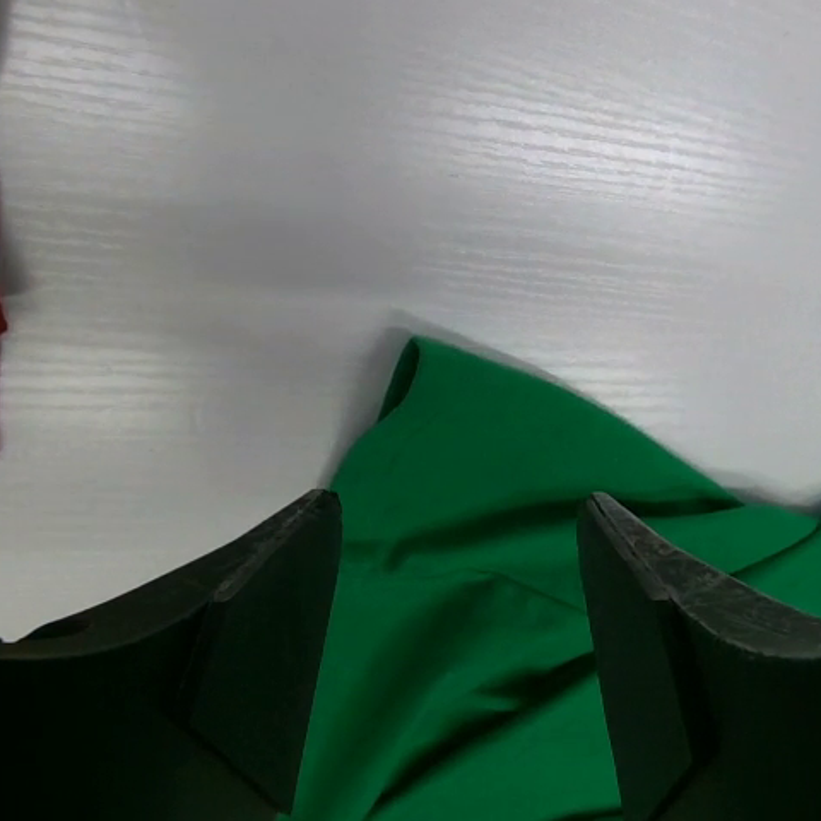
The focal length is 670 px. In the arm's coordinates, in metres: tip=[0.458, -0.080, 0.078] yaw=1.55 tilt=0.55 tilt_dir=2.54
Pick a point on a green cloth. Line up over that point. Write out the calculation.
Green cloth: at (459, 708)
Going straight down, the gripper lands at: (409, 407)
Offset right in the image ~ 0.013 m
Offset up in the image ~ -0.127 m
Image right, in the arm's axes = (cos(yaw), sin(yaw)) = (cos(1.55), sin(1.55)) = (0.021, 1.000)
Image up, in the arm's axes = (-sin(yaw), cos(yaw)) = (-1.000, 0.021)
Move = offset right * image right + offset up * image up = 0.013 * (0.021, 1.000) + (-0.127) * (-1.000, 0.021) = (0.127, 0.010) m
Target = tip + move = (0.458, -0.080) + (0.127, 0.010) = (0.585, -0.070) m
Distance to move = sqrt(0.127**2 + 0.010**2) = 0.127 m
Lined up before the move (within 0.02 m)? 0.127 >= 0.02, so no
